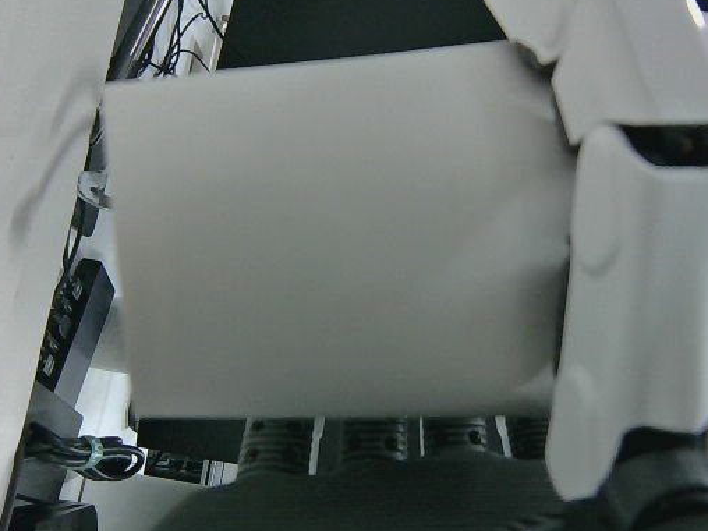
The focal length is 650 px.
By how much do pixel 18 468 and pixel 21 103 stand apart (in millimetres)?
216

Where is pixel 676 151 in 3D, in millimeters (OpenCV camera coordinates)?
(35, -12, 68)

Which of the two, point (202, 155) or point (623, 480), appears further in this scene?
point (202, 155)

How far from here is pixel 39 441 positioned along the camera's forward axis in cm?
49.5

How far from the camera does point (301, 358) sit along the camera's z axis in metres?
0.101

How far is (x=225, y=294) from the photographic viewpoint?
0.100m

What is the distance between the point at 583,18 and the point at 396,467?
72mm

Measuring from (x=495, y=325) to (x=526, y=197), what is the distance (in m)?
0.019

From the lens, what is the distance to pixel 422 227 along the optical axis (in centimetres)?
9.3

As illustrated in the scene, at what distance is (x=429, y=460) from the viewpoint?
0.108m

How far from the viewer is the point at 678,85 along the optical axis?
0.069 m

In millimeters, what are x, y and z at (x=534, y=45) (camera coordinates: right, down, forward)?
(23, -28, 83)

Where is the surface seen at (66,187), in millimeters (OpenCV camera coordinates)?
(-174, -47, 402)

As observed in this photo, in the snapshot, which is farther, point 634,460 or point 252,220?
point 252,220

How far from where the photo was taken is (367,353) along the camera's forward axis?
3.90 inches

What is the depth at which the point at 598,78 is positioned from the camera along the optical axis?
0.073 metres

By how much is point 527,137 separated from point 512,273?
19 millimetres

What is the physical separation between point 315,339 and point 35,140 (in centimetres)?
31.3

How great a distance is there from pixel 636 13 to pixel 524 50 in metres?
0.020

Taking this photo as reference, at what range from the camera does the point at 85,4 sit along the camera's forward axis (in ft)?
1.265

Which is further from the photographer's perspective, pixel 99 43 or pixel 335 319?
pixel 99 43

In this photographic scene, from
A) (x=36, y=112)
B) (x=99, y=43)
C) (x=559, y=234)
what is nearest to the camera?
(x=559, y=234)

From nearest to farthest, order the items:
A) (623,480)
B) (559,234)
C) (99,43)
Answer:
(623,480) < (559,234) < (99,43)
